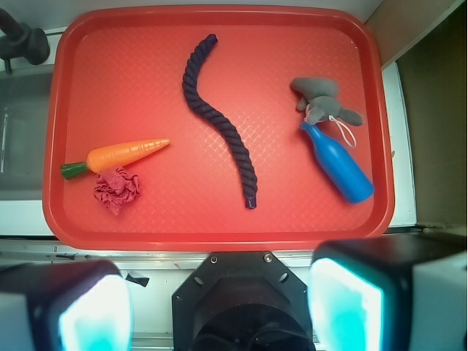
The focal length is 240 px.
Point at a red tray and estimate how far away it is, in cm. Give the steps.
Position in the image: (220, 234)
Edge pixels: (47, 128), (387, 128)
Apparent span = 387 - 47 = 340 px
Actual span ≈ 40.5 cm
Depth = focal length * actual span / apparent span = 240 * 40.5 / 340 = 28.6 cm
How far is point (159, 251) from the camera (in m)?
0.277
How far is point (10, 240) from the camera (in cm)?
27.7
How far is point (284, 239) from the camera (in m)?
0.268
